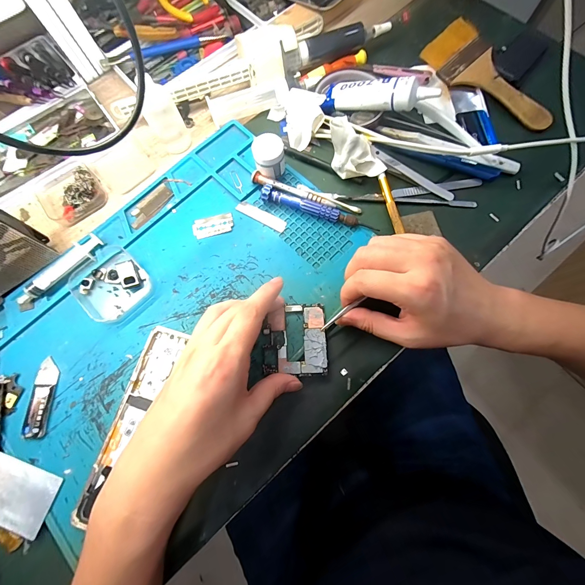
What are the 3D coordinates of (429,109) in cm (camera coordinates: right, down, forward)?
(15.7, -20.8, 32.5)

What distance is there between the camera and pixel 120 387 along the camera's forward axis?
261 mm

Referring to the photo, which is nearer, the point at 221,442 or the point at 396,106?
the point at 221,442

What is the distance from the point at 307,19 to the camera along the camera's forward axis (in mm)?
363

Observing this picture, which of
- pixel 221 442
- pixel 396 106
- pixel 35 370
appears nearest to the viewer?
pixel 221 442

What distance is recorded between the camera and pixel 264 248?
0.29 m

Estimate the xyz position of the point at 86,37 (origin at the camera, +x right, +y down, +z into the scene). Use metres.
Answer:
(-0.246, -0.304, 0.339)

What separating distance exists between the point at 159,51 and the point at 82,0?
0.377 ft

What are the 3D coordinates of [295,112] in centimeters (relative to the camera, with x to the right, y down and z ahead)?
(0.3, -20.2, 31.9)

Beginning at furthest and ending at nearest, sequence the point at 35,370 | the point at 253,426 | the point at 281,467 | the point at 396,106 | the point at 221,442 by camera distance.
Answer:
the point at 396,106 → the point at 35,370 → the point at 281,467 → the point at 253,426 → the point at 221,442

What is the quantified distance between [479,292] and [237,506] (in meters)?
0.26

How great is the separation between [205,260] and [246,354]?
0.439 feet

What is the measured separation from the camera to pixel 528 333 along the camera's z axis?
22.4cm

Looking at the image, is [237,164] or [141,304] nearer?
[141,304]

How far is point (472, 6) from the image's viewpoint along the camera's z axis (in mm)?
386

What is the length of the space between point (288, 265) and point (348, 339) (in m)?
0.09

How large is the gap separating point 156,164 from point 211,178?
7.7 centimetres

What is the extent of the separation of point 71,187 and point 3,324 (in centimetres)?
15.4

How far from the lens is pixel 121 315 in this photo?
278mm

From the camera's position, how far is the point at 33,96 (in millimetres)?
338

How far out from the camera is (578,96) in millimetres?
372

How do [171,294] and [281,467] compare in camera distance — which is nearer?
[281,467]

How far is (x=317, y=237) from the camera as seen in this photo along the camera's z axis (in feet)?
0.97
